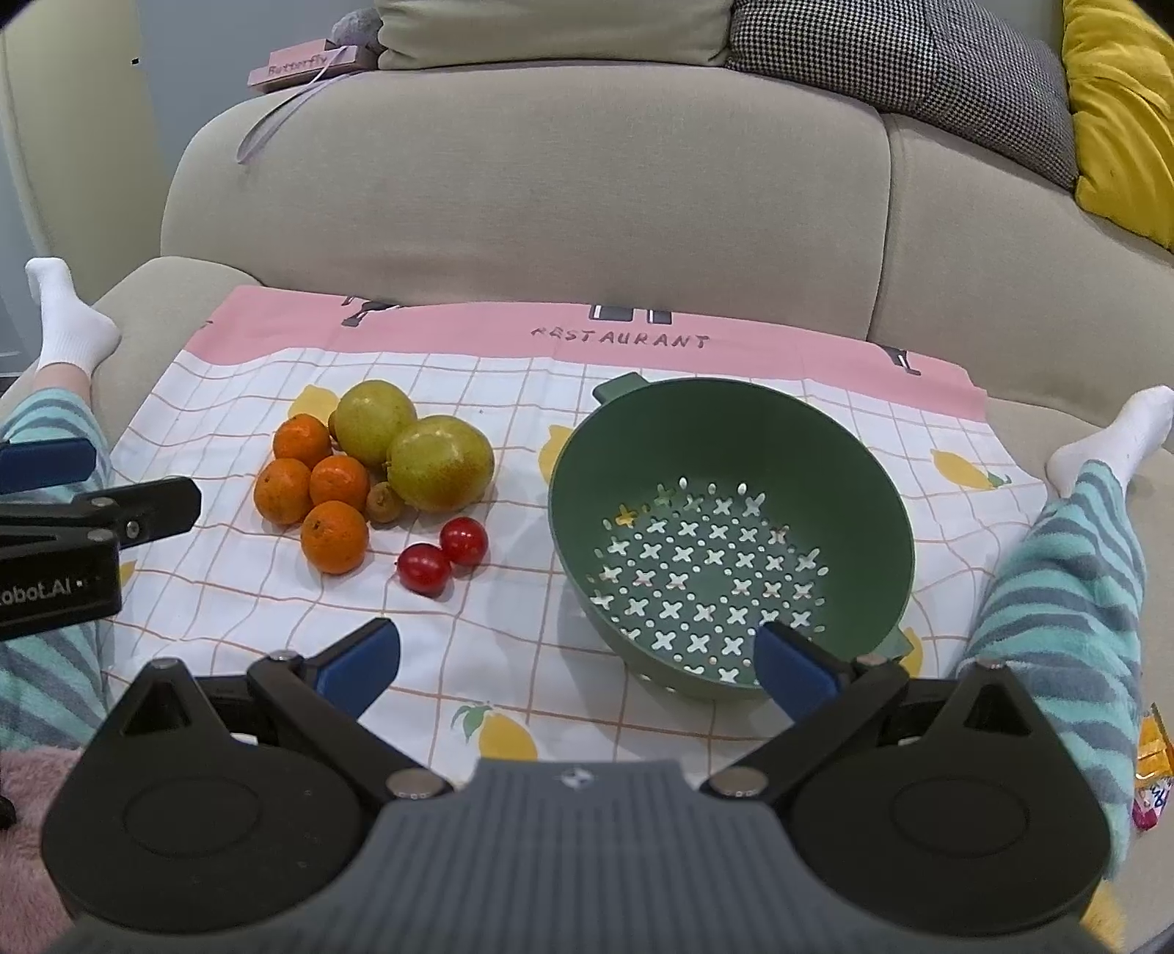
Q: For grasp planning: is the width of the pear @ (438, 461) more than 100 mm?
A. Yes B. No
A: B.
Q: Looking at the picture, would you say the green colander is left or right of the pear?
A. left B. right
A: B.
